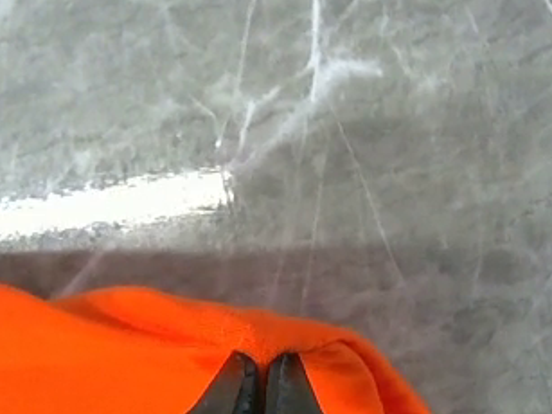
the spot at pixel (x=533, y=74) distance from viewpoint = 21.9 centimetres.
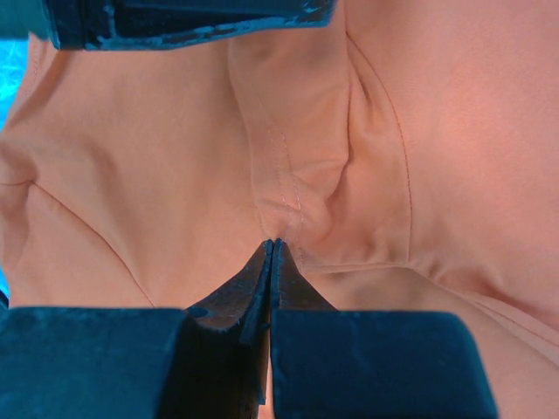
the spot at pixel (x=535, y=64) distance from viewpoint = 14.7 centimetres.
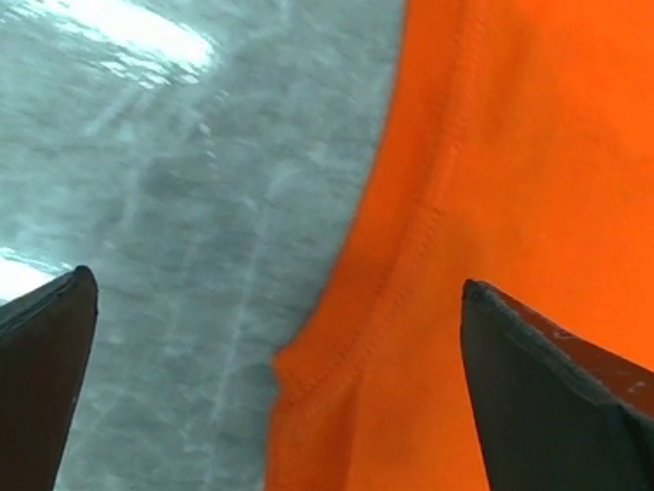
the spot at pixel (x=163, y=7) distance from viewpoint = 22.4 centimetres.
